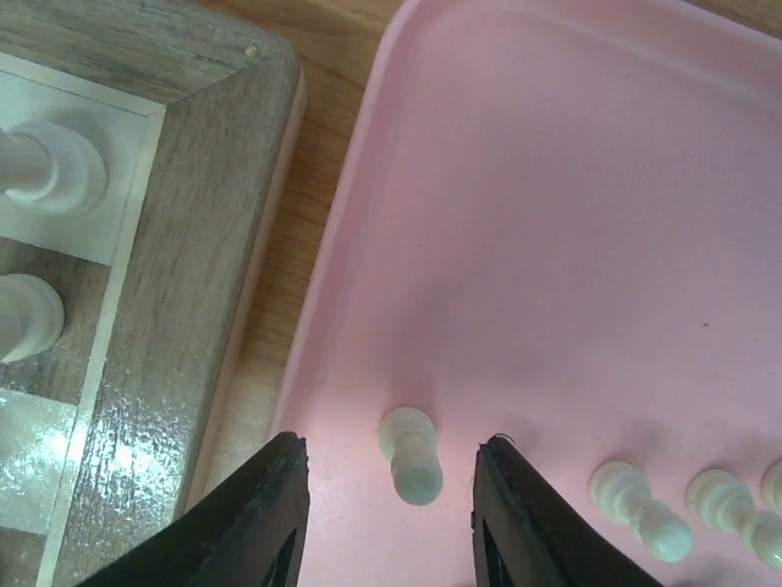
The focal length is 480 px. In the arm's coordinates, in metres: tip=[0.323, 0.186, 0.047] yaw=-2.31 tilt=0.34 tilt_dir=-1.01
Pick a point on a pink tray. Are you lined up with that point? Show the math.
Pink tray: at (550, 268)
Where the gripper would land: (386, 405)
Offset right in the picture ≈ 0.043 m
Offset up in the picture ≈ 0.037 m
Picture right, in the arm's axes = (cos(yaw), sin(yaw)) = (cos(-2.31), sin(-2.31)) = (-0.674, -0.739)
Picture up, in the arm's axes = (-sin(yaw), cos(yaw)) = (0.739, -0.674)
Move = offset right · picture right + offset up · picture up = 0.043 · (-0.674, -0.739) + 0.037 · (0.739, -0.674) = (-0.002, -0.057) m
Goal = tip + move = (0.323, 0.186) + (-0.002, -0.057) = (0.321, 0.129) m
Length of the move = √((-0.002)² + (-0.057)²) = 0.057 m
Lined up (within 0.02 m)? 0.057 ≥ 0.02, so no
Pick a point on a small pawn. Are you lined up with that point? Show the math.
Small pawn: at (620, 492)
Where the gripper would land: (386, 405)
Offset right in the picture ≈ 0.063 m
Offset up in the picture ≈ -0.023 m
Picture right, in the arm's axes = (cos(yaw), sin(yaw)) = (cos(-2.31), sin(-2.31)) = (-0.674, -0.739)
Picture up, in the arm's axes = (-sin(yaw), cos(yaw)) = (0.739, -0.674)
Move = offset right · picture right + offset up · picture up = 0.063 · (-0.674, -0.739) + (-0.023) · (0.739, -0.674) = (-0.059, -0.031) m
Goal = tip + move = (0.323, 0.186) + (-0.059, -0.031) = (0.264, 0.155) m
Length of the move = √((-0.059)² + (-0.031)²) = 0.067 m
Lined up (within 0.02 m)? 0.067 ≥ 0.02, so no
